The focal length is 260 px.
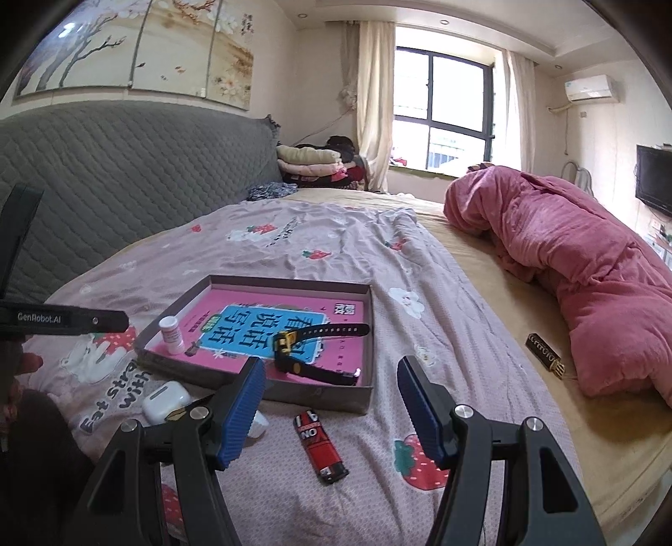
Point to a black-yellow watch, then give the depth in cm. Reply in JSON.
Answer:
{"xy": [285, 344], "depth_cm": 27.2}

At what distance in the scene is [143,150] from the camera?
0.651 m

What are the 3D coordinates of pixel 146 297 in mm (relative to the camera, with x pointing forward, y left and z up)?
(402, 360, -8)

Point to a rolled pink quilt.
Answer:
(580, 269)

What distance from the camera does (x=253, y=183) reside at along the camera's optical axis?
147.5 centimetres

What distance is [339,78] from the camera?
7.220ft

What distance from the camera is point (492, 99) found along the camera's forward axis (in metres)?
2.373

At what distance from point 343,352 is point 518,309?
0.418 meters

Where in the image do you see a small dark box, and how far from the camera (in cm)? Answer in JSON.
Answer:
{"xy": [545, 350], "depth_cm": 30.8}

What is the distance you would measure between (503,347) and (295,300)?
352 mm

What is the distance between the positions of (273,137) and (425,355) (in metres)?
2.016

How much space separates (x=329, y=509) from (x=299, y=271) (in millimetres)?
458

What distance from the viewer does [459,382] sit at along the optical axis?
0.906 ft

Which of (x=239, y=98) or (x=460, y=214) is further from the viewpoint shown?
(x=239, y=98)

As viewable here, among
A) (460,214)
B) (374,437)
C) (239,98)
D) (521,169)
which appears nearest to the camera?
(374,437)

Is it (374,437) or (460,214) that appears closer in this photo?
(374,437)

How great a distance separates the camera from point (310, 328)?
12.84 inches

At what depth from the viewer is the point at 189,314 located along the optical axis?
0.379 meters

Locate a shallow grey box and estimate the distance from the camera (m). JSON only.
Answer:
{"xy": [319, 397], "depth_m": 0.240}

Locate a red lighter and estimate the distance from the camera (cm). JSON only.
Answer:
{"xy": [321, 447], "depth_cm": 20.1}

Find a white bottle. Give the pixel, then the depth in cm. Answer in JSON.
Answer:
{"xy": [171, 335], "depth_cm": 27.9}

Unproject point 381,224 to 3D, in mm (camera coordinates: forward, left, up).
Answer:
(865, -167, 241)

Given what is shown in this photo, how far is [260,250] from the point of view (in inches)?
24.82
